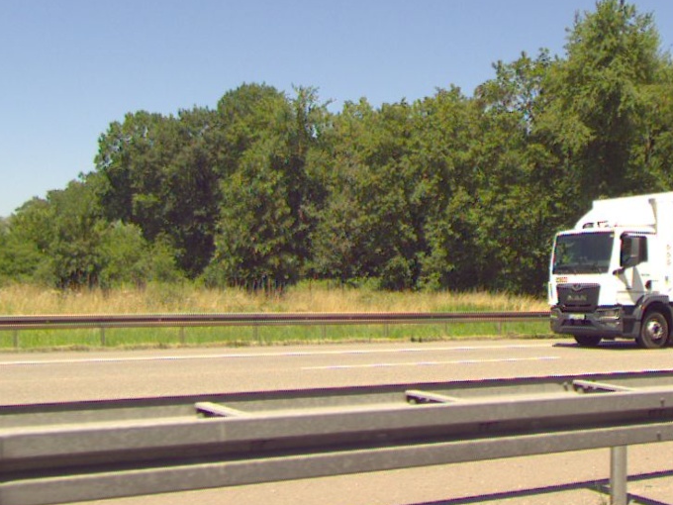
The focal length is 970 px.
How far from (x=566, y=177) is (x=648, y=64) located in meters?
8.14

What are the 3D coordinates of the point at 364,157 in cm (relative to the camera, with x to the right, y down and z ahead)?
(224, -704, 7554)

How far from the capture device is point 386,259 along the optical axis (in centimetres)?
7796

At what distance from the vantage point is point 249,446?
446 cm

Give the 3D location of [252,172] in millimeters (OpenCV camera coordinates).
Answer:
(-6227, -5708, 72642)

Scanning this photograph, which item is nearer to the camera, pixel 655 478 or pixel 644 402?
pixel 644 402

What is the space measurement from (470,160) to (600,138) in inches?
841

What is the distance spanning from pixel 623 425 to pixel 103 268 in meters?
63.1

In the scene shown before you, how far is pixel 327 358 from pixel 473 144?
49.8m

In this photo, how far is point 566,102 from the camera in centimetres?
5401

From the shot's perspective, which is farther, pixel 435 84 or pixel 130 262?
pixel 435 84

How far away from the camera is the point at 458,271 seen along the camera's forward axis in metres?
72.0

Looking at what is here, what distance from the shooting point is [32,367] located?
1510 centimetres

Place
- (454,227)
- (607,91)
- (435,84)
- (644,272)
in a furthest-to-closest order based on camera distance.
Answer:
(435,84) > (454,227) > (607,91) > (644,272)

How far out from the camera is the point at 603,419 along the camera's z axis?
5.54 m

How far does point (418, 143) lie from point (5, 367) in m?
54.1

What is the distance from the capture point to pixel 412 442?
190 inches

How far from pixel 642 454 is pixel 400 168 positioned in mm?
67073

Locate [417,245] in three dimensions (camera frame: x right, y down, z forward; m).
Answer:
(6.24, -0.57, 75.12)

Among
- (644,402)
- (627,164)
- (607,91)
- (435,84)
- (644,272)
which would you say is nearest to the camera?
(644,402)

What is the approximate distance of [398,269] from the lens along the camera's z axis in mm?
76760

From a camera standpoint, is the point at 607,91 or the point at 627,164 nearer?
the point at 607,91

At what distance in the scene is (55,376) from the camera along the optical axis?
13.3 meters
